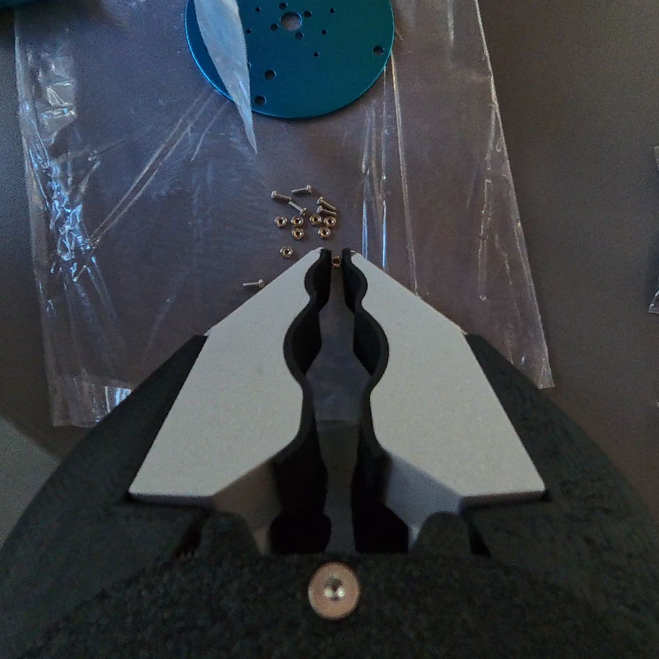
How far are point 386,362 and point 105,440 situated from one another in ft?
0.175

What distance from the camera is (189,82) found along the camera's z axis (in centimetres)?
15.5

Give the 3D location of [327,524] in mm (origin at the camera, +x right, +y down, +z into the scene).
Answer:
(0, 65, 147)

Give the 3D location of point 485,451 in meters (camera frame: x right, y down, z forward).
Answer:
(0.026, 0.020, 0.071)

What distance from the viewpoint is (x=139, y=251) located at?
5.94 inches

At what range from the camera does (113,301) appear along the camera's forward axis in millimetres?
149

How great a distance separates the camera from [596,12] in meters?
0.162

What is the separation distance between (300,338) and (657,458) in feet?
0.468

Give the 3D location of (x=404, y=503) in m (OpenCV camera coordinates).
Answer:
(0.013, 0.029, 0.072)

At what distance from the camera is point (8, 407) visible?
0.480 ft

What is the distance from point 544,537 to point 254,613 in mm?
39

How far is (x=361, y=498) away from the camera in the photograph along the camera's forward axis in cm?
14.8

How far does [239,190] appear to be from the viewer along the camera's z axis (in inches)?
6.04

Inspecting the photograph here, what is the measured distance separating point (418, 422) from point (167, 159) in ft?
0.438

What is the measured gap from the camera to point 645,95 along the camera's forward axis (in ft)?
0.528

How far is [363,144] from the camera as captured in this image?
15.6 cm
